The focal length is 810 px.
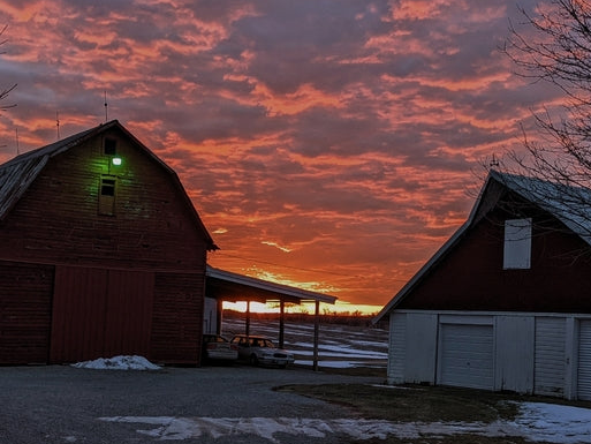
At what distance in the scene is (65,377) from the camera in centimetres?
2158

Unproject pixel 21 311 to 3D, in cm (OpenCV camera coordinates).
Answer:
(-872, 289, 2612)

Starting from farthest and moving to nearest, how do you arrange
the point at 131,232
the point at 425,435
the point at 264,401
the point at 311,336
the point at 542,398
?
1. the point at 311,336
2. the point at 131,232
3. the point at 542,398
4. the point at 264,401
5. the point at 425,435

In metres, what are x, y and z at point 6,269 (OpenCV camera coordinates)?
(-9.12, 1.52, 25.98)

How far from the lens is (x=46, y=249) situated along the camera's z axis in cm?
2679

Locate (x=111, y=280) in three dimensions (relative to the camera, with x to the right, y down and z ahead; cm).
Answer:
(-628, 203, 2791)

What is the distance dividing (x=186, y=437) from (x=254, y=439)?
0.99m

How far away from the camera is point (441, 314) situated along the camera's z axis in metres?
26.1

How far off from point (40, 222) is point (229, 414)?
1459 cm

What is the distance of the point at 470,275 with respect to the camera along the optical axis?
25.4 m

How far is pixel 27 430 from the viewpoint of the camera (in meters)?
11.8

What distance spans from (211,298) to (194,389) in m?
18.9

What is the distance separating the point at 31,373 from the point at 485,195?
14.4 meters

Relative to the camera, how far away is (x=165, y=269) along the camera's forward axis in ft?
95.0

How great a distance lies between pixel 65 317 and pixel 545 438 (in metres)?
17.9

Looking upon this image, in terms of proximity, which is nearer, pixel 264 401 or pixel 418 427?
pixel 418 427

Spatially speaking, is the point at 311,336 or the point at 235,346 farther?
the point at 311,336

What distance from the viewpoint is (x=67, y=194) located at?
27340 mm

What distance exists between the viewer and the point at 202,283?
29.8 meters

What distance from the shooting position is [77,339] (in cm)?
2710

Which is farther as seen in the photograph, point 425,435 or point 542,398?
point 542,398

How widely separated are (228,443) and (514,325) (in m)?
14.4

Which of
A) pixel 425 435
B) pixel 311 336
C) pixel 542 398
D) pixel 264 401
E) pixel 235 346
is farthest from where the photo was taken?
pixel 311 336
